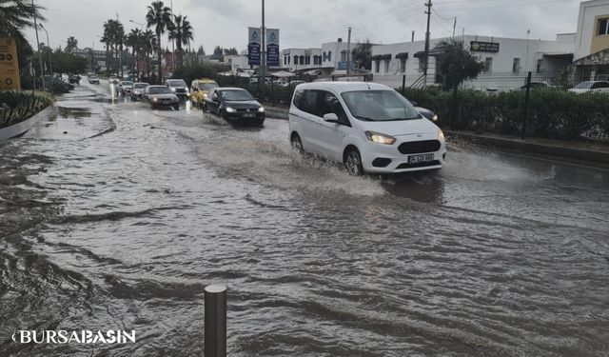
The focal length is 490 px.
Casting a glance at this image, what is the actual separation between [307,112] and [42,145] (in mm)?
7946

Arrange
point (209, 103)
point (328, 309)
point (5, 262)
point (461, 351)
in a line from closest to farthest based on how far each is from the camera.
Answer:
point (461, 351), point (328, 309), point (5, 262), point (209, 103)

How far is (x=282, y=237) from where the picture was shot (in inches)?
237

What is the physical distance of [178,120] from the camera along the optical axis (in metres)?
21.7

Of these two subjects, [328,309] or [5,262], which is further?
[5,262]

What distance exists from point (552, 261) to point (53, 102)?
32.6m

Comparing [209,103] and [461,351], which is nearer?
[461,351]

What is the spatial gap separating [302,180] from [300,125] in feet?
7.86

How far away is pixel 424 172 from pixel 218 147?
6.34 meters

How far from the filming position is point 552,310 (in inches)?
163

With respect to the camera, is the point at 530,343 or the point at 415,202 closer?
the point at 530,343

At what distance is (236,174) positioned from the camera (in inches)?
390

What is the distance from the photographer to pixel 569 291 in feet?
14.8

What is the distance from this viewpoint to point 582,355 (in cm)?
349

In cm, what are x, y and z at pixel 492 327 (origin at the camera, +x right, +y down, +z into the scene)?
(147, 116, 386)

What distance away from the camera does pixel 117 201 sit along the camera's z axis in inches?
303

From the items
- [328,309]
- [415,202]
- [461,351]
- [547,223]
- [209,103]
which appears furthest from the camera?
[209,103]

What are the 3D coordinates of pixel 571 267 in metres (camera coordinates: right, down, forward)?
(2.72, 0.91, 5.05)

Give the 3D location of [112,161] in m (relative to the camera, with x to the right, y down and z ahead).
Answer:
(-4.39, -0.39, 11.34)

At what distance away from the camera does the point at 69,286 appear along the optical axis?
4633mm

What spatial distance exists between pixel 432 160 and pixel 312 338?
5.89 m

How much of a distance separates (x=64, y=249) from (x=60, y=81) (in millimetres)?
53233

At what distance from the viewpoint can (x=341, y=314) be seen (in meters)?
4.08
